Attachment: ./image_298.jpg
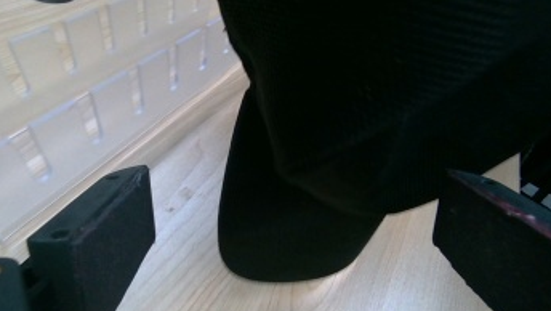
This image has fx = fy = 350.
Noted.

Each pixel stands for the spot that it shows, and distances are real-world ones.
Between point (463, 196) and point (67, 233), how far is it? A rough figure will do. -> about 89 mm
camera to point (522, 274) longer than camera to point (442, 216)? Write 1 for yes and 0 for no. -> 0
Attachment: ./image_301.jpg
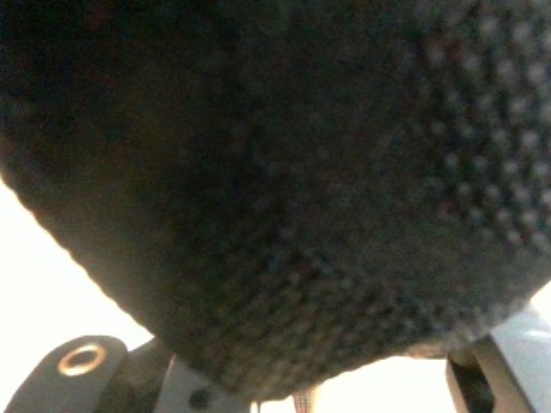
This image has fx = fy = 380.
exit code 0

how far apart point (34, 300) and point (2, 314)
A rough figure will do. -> about 23 mm
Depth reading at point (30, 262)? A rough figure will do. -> about 326 mm
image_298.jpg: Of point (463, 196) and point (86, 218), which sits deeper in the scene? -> point (463, 196)
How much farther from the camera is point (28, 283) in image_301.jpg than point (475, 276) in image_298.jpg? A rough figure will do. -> 225 mm
